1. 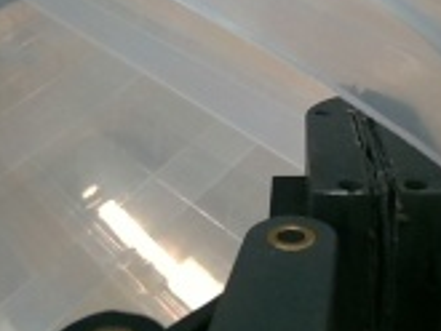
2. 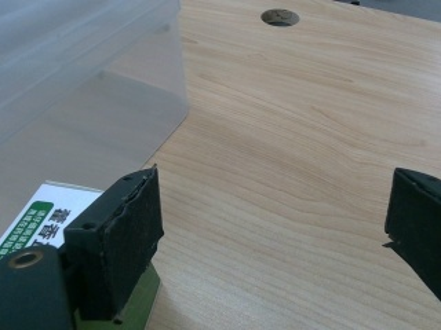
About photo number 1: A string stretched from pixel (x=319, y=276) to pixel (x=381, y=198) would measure 21 mm.
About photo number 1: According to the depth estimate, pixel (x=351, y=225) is 81 mm from the camera.
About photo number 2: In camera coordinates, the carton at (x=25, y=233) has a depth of 95 mm.
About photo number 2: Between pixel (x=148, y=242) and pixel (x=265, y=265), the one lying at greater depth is pixel (x=265, y=265).
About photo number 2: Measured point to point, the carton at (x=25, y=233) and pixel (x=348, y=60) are 318 mm apart.
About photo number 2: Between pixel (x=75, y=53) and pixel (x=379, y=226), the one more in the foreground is pixel (x=75, y=53).
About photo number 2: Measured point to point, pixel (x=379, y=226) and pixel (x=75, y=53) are 198 mm apart.
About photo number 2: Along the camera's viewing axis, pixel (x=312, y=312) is 158 mm out.
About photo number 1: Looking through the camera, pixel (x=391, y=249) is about 81 mm away.
